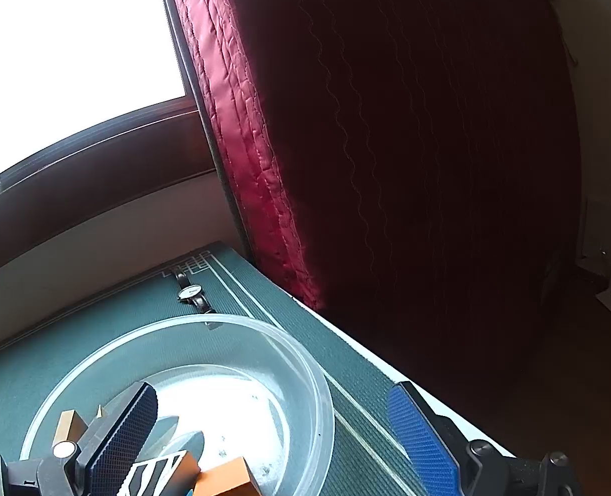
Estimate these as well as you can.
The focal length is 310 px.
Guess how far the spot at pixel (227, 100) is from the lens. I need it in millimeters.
315
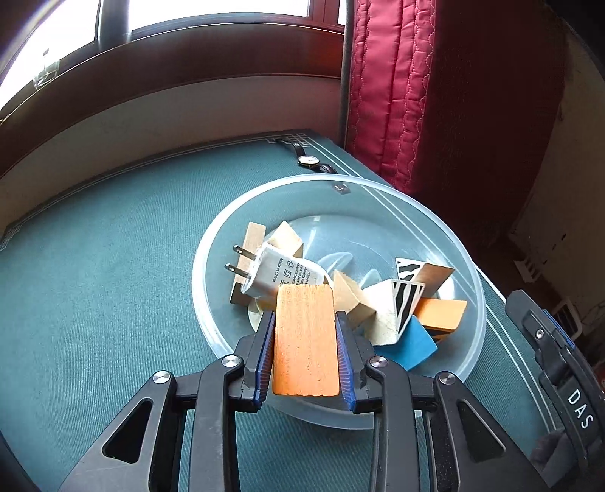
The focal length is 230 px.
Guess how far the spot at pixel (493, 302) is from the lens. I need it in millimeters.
180
